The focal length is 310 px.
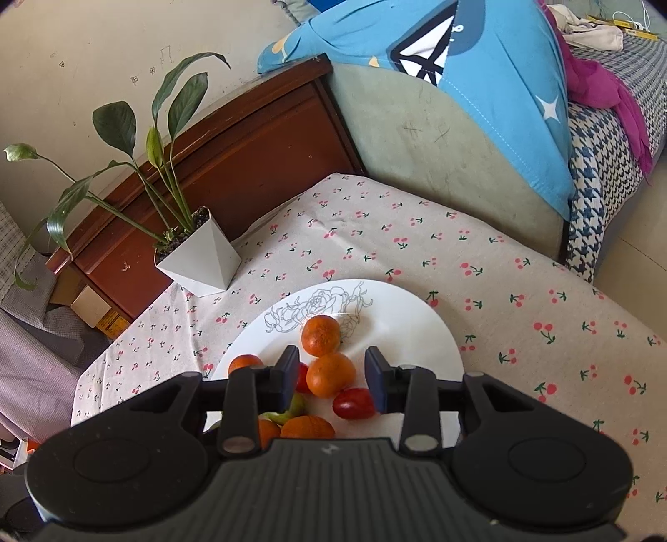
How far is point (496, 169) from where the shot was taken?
0.787 feet

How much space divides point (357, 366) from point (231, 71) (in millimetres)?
757

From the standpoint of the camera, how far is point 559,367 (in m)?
0.148

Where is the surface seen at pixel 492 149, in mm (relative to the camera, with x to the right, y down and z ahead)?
(142, -115, 227)

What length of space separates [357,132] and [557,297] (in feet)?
1.189

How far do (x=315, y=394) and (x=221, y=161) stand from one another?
33.0 centimetres

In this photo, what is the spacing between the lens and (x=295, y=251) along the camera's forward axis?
361mm

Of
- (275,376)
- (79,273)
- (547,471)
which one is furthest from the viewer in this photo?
(79,273)

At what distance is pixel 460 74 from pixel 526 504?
27.3cm

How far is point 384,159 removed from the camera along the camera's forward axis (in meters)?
0.416

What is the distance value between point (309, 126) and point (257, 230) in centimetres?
17.1

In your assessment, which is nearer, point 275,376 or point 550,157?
point 275,376

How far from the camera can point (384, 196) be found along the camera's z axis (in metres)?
0.351

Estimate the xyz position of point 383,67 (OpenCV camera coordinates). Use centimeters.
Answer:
(5.7, -22.3, 26.7)

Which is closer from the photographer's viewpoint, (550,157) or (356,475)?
(356,475)

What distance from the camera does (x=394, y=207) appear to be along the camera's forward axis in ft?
1.078

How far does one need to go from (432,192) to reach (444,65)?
0.599ft

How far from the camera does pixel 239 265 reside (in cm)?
40.2

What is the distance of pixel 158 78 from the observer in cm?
55.2

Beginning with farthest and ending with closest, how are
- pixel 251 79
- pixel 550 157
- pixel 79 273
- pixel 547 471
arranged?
pixel 251 79 > pixel 79 273 > pixel 550 157 > pixel 547 471

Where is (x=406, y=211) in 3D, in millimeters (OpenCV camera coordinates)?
(81, -72, 313)

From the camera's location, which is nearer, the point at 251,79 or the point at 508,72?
the point at 508,72

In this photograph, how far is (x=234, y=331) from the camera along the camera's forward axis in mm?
311
